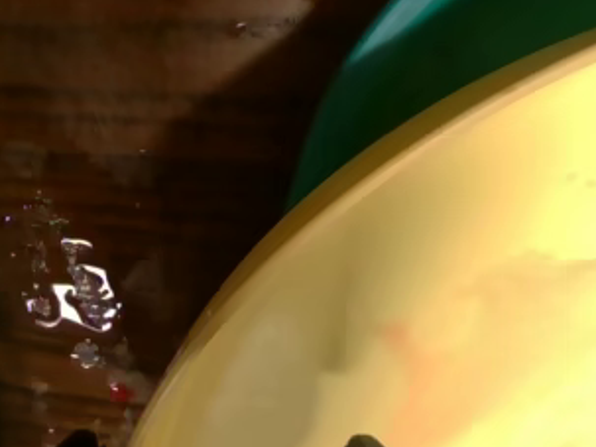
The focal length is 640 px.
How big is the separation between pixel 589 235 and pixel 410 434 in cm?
4.7

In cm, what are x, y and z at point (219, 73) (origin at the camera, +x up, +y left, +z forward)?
(2.4, 1.3, 10.2)

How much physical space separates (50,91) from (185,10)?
26mm

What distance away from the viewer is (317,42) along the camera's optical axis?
0.101 metres

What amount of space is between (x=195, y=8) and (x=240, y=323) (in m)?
0.048

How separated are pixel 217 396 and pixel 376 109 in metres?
0.052

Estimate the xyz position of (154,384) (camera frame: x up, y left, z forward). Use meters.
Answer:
(-0.034, 0.030, 0.132)

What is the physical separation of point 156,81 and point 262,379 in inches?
2.01

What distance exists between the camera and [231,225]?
0.378 ft

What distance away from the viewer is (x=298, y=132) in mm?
108

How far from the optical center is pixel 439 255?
0.102m

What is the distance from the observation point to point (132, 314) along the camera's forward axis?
0.402ft

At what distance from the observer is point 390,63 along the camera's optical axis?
9.6cm

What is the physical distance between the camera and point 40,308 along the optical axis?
0.120 meters

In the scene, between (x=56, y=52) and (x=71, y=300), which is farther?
(x=71, y=300)

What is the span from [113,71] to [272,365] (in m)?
0.054

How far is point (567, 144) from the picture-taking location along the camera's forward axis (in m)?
0.096

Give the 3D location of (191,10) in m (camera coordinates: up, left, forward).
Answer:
(0.032, 0.016, 0.097)

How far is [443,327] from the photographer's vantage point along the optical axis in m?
0.110

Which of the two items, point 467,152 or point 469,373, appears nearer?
point 467,152
